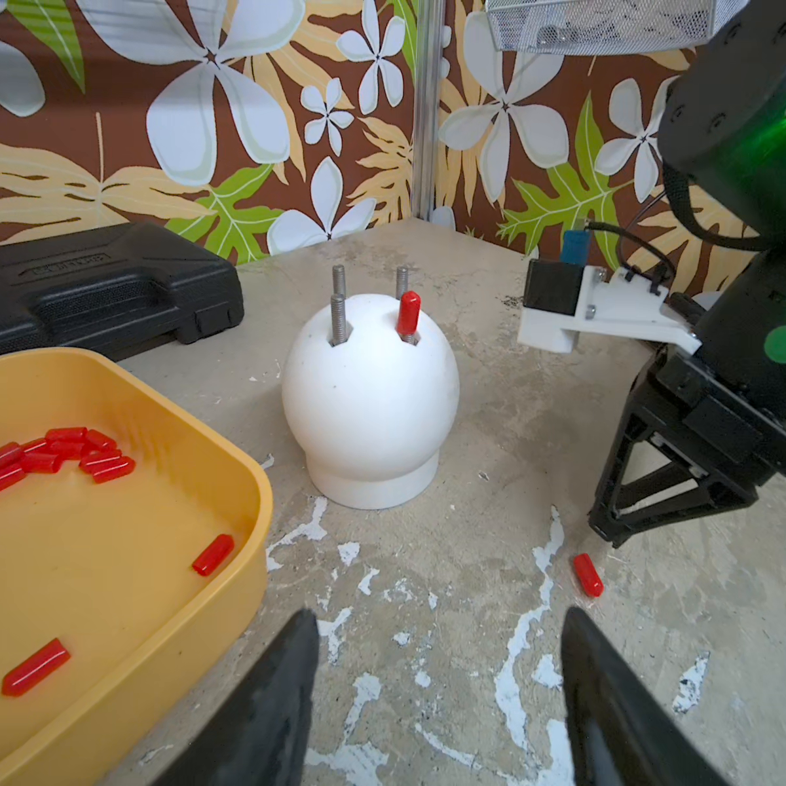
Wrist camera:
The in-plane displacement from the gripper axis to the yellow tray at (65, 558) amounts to 215 millimeters to the left and 107 millimeters down.
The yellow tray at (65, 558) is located 268 millimeters from the end effector's fingertips.
